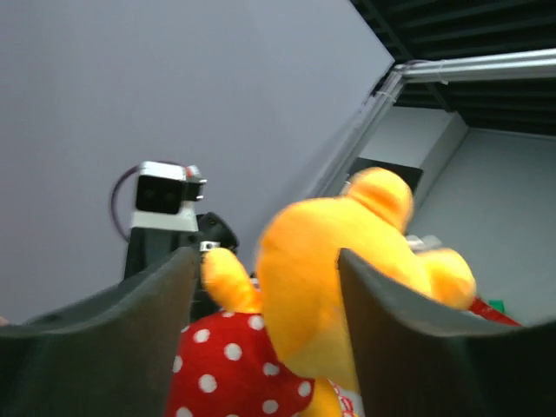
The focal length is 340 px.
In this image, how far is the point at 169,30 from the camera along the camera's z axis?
0.630 m

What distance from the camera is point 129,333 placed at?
86 mm

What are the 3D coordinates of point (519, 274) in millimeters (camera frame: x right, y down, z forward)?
(1854, 477, 2612)

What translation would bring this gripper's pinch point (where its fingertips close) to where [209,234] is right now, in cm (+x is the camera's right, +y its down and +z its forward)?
(-7.2, 0.6, 23.1)

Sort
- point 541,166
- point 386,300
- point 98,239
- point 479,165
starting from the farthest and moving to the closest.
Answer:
point 479,165 → point 541,166 → point 98,239 → point 386,300

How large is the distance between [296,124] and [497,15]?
2268 millimetres

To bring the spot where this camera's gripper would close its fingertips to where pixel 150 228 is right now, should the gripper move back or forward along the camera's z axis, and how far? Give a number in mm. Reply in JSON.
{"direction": "forward", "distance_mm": 135}

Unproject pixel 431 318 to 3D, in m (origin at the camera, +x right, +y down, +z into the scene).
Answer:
(0.033, 0.023, 0.073)

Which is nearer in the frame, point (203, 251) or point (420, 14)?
point (203, 251)

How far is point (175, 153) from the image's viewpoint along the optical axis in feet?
2.303

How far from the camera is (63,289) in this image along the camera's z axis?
691mm

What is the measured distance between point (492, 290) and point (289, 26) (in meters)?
2.772

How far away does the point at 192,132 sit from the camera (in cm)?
70.5

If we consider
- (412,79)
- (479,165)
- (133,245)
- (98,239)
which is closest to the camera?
(133,245)

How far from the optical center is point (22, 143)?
591 mm

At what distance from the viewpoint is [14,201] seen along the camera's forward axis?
612 millimetres

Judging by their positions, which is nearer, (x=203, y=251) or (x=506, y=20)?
(x=203, y=251)

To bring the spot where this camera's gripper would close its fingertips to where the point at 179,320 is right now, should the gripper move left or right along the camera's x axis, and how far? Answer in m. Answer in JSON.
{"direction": "left", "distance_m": 0.031}

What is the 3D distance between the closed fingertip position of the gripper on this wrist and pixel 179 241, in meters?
0.158

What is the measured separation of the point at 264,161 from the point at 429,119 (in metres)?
3.190

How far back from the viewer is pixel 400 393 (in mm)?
74

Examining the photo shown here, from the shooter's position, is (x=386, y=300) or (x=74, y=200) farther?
(x=74, y=200)

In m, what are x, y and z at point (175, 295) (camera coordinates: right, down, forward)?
(-0.037, 0.030, 0.120)

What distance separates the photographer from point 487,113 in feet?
10.111

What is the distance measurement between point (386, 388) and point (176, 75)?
693 millimetres

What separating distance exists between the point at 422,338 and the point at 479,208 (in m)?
3.453

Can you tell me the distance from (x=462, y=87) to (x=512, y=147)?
2.417 ft
